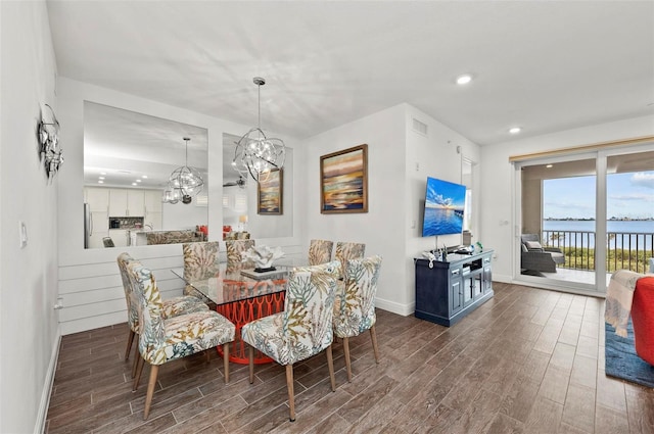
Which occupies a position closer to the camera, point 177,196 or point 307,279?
point 307,279

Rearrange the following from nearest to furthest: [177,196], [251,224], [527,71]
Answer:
[527,71]
[177,196]
[251,224]

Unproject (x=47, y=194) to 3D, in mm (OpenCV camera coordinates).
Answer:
(-2240, -180, 2230)

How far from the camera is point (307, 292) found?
1735 millimetres

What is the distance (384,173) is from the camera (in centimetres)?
397

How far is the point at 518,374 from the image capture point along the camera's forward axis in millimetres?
2316

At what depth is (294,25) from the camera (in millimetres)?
2207

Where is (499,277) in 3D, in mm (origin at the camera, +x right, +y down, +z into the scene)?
(3454, 1209, 5582)

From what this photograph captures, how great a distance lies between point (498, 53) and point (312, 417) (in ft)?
11.1

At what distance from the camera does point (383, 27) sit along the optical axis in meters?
2.25

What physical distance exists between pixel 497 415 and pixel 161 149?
180 inches

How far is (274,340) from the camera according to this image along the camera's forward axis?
1862 mm

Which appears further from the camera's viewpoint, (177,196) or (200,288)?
(177,196)

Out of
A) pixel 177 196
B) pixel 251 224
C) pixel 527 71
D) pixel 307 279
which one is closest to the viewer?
pixel 307 279

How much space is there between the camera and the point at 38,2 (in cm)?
174

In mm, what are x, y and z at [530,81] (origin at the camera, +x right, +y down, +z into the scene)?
(2275, -1517, 3105)

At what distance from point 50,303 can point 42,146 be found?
140cm

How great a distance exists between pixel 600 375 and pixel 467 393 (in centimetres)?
124

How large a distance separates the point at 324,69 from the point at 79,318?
3.85 m

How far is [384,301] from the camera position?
3939 millimetres

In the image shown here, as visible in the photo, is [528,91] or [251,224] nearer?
[528,91]

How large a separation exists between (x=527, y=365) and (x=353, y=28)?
3.25 m

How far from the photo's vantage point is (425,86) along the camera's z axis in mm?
3232
